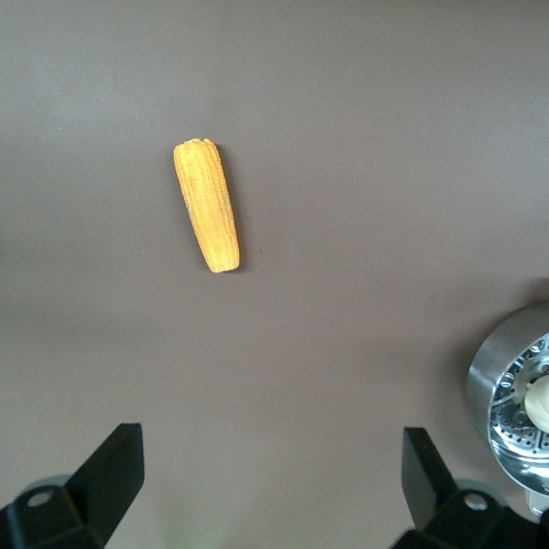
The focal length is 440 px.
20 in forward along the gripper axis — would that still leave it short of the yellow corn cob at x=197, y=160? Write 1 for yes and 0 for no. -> 0
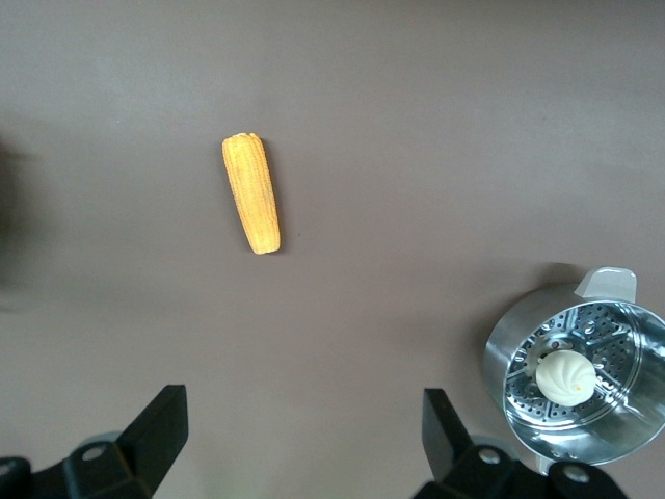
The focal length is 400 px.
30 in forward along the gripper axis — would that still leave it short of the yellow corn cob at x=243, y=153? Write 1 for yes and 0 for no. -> 0
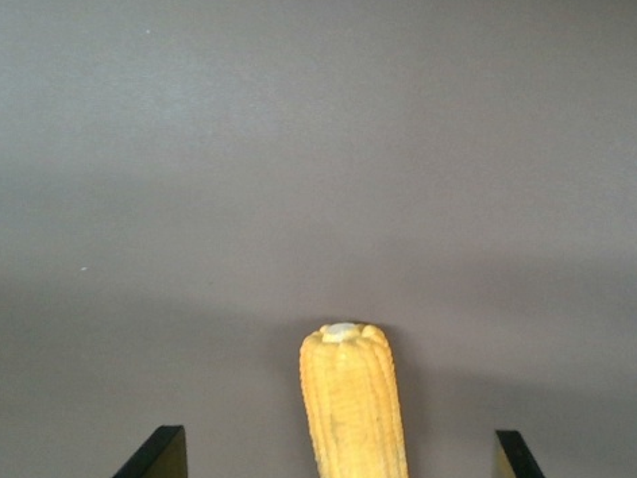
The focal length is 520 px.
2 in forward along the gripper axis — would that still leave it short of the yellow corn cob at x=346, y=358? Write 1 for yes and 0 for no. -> 1
